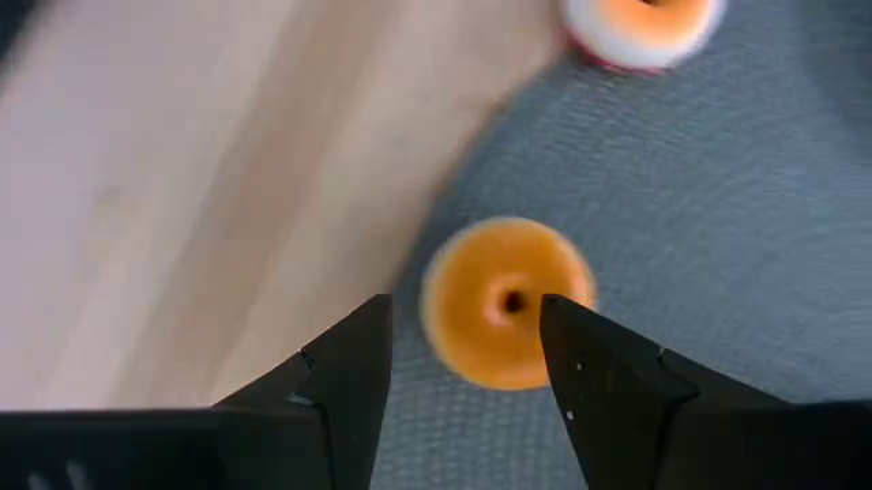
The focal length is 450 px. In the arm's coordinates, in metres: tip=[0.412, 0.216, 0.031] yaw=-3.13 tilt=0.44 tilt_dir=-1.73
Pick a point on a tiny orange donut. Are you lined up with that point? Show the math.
Tiny orange donut: at (507, 302)
Going straight down, the gripper lands at: (466, 312)
Offset right in the image: about 0.012 m
Offset up in the image: about 0.002 m
Image right, in the arm's axes = (cos(yaw), sin(yaw)) = (cos(-3.13), sin(-3.13)) = (-1.000, -0.012)
Image up, in the arm's axes = (-sin(yaw), cos(yaw)) = (0.012, -1.000)
Move = offset right * image right + offset up * image up = 0.012 * (-1.000, -0.012) + 0.002 * (0.012, -1.000) = (-0.012, -0.002) m
New position = tip + move = (0.412, 0.216) + (-0.012, -0.002) = (0.400, 0.214) m
Length of the move = sqrt((-0.012)^2 + (-0.002)^2) = 0.012 m
Lined up (within 0.02 m)? 0.012 < 0.02, so yes
